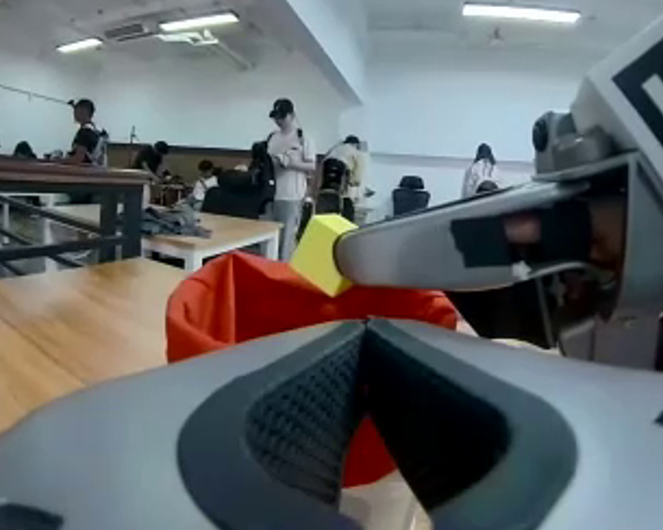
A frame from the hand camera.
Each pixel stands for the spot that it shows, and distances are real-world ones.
### how far is it point (505, 51) to point (181, 16)
15.1 ft.

### Give a pixel on the yellow block, and its distance along the optical axis in feet.
(318, 248), 0.5 ft

### Compare point (638, 57) with point (164, 129): which one is closer to the camera?
Point (638, 57).

